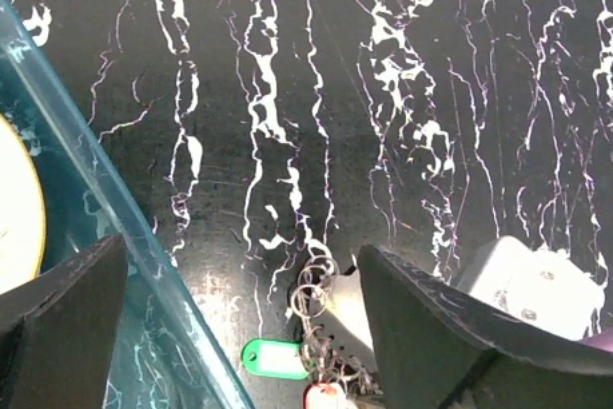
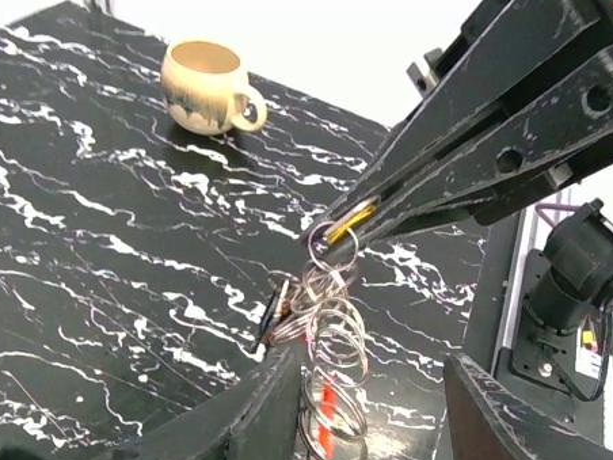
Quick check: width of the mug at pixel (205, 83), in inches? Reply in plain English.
Something like 3.8 inches.
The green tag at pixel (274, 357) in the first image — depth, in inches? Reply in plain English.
Close to 13.3 inches.
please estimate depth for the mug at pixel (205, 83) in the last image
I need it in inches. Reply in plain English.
The camera is 23.3 inches from the mug at pixel (205, 83) in the last image.
